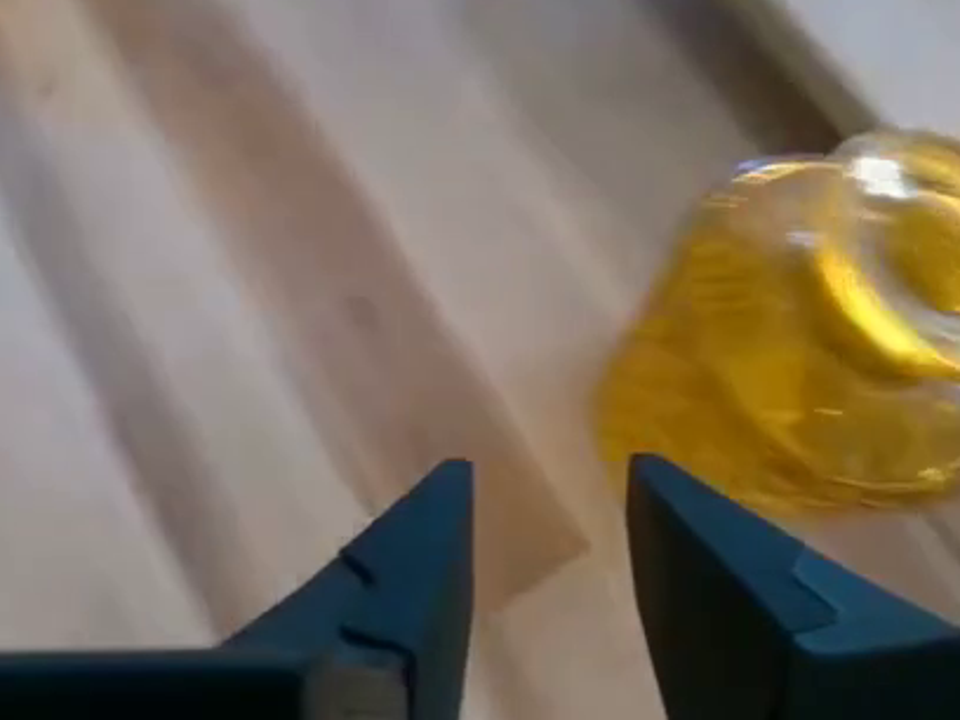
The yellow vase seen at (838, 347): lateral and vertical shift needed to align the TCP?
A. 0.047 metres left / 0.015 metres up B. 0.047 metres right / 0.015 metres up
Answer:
B.
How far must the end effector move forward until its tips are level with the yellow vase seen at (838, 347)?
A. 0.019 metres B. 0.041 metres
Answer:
A.
